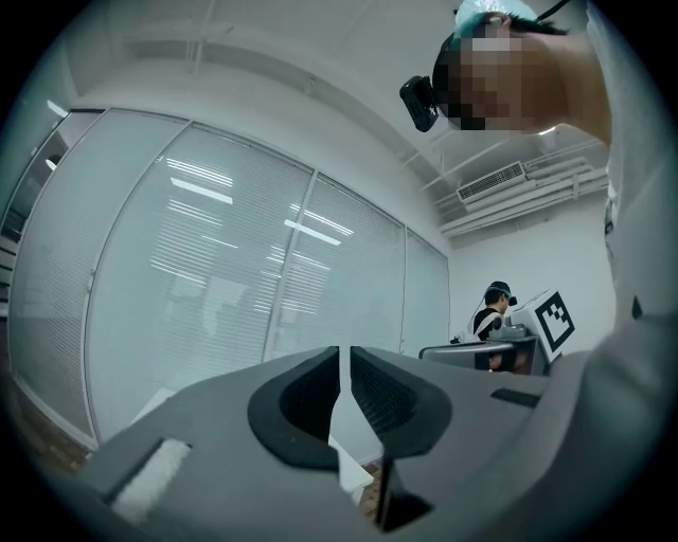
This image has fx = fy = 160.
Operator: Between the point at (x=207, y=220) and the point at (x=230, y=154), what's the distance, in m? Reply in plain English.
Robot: The 3D distance between the point at (x=207, y=220) and the point at (x=230, y=154) comes to 0.534m.
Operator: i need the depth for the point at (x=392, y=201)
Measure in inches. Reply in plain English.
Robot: The distance from the camera to the point at (x=392, y=201) is 64.4in.
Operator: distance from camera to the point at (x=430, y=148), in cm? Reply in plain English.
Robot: Relative to the camera, the point at (x=430, y=148) sits at a depth of 162.0cm.
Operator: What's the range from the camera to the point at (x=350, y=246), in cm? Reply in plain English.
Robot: The camera is separated from the point at (x=350, y=246) by 122.2cm.
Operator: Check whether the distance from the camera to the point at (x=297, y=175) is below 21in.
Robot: no
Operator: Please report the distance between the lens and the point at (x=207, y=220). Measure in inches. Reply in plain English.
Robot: The point at (x=207, y=220) sits 28.0in from the camera.
